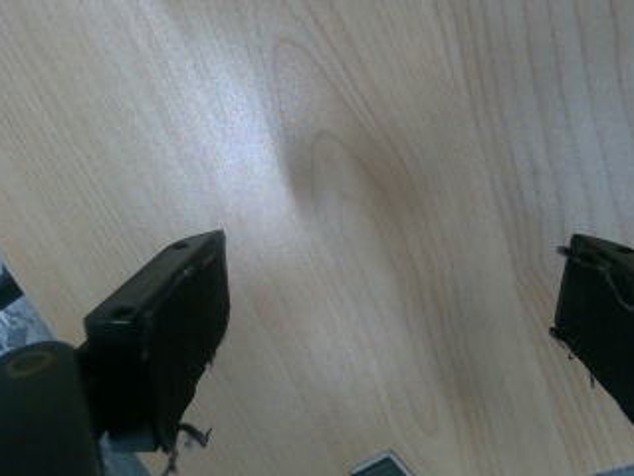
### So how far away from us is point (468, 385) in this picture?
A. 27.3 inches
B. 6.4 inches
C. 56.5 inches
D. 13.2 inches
B. 6.4 inches

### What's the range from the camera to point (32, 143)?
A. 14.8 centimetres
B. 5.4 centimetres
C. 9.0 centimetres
A. 14.8 centimetres

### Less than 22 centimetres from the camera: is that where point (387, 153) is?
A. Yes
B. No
A. Yes

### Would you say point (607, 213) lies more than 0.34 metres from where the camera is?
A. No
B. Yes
A. No

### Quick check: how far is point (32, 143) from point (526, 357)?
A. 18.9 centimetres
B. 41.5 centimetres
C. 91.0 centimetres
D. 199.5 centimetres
A. 18.9 centimetres

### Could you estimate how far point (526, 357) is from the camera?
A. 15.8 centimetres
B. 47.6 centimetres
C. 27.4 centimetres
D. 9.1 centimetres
A. 15.8 centimetres

